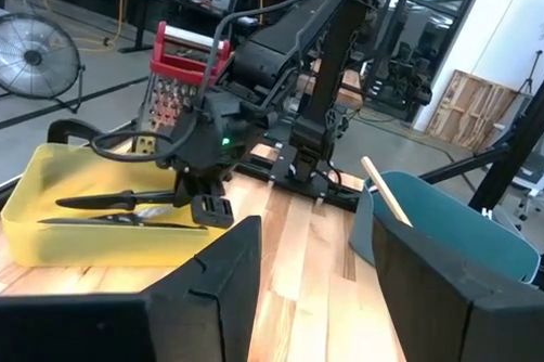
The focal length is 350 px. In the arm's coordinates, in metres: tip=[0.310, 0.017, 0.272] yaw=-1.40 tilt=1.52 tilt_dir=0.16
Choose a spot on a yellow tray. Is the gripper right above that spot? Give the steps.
Yellow tray: at (60, 227)
Going straight down, the gripper lands: below the picture
Gap right in the picture ≈ -0.205 m
Gap up in the picture ≈ 0.230 m
Picture right, in the arm's axes = (cos(yaw), sin(yaw)) = (cos(-1.40), sin(-1.40)) = (0.170, -0.985)
Picture up, in the arm's axes = (-sin(yaw), cos(yaw)) = (0.985, 0.170)
Move = gap right · picture right + gap up · picture up = -0.205 · (0.170, -0.985) + 0.230 · (0.985, 0.170) = (0.192, 0.241) m
Goal = tip + move = (0.310, 0.017) + (0.192, 0.241) = (0.502, 0.258) m
Distance to move = √(0.192² + 0.241²) = 0.308 m
Lined up (within 0.02 m)? 0.308 ≥ 0.02, so no
